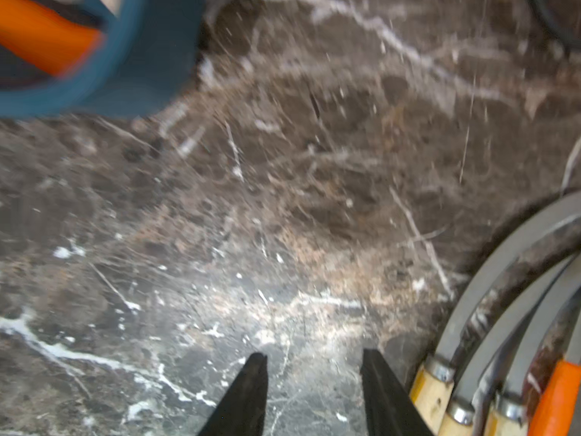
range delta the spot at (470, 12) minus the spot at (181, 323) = -0.044 meters.
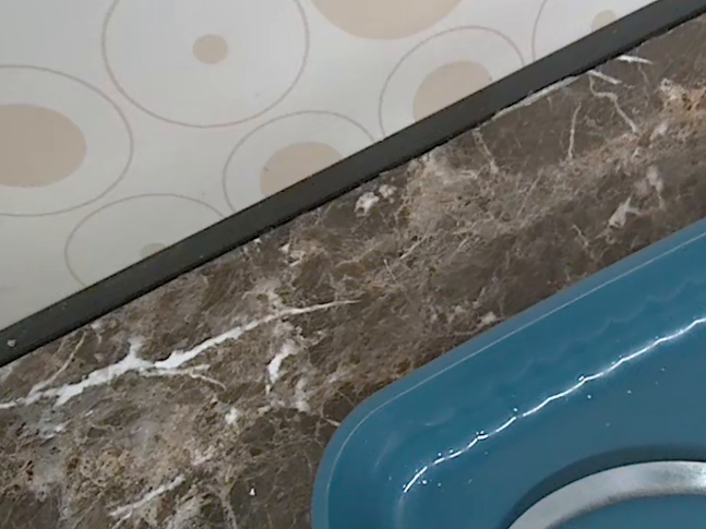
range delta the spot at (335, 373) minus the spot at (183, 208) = -0.079 meters.
